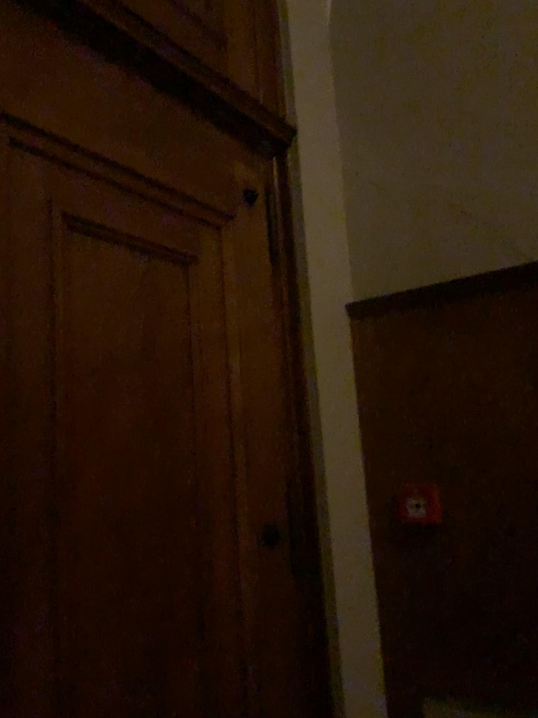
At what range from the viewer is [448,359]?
2.11 meters

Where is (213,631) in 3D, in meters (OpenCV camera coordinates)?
(-0.14, 0.74, 1.58)

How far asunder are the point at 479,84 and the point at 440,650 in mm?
1992

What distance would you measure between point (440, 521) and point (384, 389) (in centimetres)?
50

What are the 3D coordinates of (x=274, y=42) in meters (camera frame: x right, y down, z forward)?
(0.03, -1.18, 2.29)

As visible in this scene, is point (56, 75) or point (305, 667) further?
point (305, 667)

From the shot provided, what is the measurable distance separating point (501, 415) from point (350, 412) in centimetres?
53

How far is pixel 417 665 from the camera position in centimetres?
206

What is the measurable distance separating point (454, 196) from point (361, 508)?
119 centimetres

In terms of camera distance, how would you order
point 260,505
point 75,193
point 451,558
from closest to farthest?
point 75,193
point 260,505
point 451,558

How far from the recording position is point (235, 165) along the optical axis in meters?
1.98

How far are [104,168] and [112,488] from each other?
77cm

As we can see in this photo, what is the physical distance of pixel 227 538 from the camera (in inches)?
65.9

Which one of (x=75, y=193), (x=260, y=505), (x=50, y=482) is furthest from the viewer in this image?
(x=260, y=505)

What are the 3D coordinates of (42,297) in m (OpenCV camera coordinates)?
(-0.49, -0.12, 1.29)

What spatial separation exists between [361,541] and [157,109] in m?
1.59

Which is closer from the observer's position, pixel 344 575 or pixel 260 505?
pixel 260 505

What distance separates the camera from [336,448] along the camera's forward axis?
2.10 meters

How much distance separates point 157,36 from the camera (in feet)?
5.50

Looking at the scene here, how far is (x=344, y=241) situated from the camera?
2383mm

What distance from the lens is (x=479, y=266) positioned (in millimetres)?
2115

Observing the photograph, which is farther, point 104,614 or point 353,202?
point 353,202

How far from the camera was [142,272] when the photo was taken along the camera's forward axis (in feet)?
5.15
